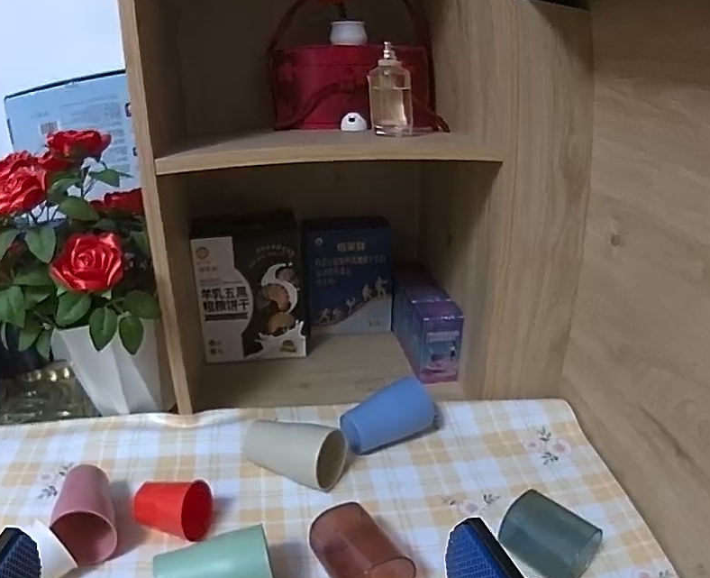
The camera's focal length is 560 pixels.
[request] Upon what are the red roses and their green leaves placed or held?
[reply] In a white pot
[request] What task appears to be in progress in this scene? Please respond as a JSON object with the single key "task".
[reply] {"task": "picking up or sorting the cups scattered on the table"}
[request] For this image, determine the depth of the point at x=122, y=328. [millimetres] A rough figure will do. Spell it out.
[reply] five hundred seventy-five millimetres
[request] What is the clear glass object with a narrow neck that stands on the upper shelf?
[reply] A glass bottle
[request] What's the depth to the cups at x=216, y=567? [millimetres] A rough figure will do. Spell it out.
[reply] four hundred seventeen millimetres
[request] How far away does the point at x=436, y=88 sit from the point where this was shot? [millimetres] A rough figure will do. Spell it out.
[reply] eight hundred forty-one millimetres
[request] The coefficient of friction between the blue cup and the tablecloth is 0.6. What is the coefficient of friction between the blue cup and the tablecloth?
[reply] 0.6
